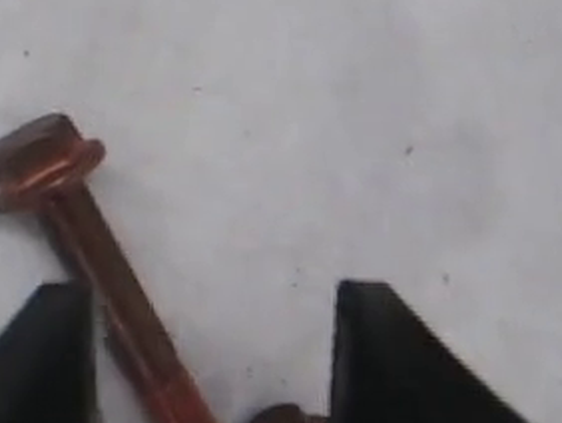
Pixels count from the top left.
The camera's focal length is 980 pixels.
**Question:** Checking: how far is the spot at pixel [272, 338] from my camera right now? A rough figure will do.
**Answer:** 0.18 meters.

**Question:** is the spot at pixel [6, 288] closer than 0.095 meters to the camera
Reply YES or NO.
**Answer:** NO

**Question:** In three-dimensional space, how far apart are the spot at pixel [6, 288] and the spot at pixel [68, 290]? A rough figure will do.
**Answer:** About 0.05 meters, straight-line.

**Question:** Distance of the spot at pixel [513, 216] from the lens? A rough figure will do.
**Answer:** About 0.21 meters from the camera.

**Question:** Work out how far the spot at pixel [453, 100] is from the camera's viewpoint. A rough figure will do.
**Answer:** About 0.21 meters from the camera.

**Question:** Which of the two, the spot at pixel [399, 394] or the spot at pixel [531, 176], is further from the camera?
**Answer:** Farther: the spot at pixel [531, 176]

